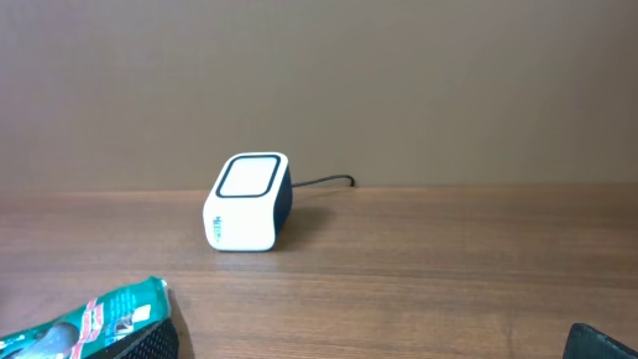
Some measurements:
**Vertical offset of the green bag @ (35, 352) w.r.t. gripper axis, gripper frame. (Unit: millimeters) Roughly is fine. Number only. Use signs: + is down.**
+181

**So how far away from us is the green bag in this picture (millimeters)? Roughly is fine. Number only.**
325

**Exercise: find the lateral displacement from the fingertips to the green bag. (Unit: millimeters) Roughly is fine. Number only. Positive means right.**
-276

